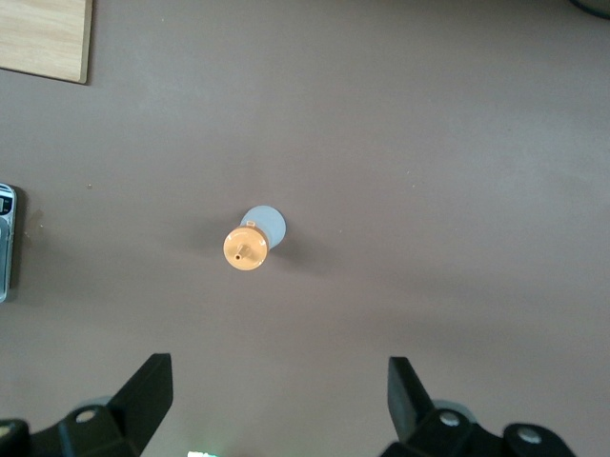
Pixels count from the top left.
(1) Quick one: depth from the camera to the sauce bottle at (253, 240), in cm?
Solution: 44.0 cm
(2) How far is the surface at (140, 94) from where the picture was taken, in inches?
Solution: 22.4 in
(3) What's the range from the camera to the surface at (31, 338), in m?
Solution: 0.648 m
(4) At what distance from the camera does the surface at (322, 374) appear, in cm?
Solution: 64.4 cm
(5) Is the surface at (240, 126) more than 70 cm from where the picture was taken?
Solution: no
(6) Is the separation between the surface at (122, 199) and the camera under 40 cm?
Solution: no
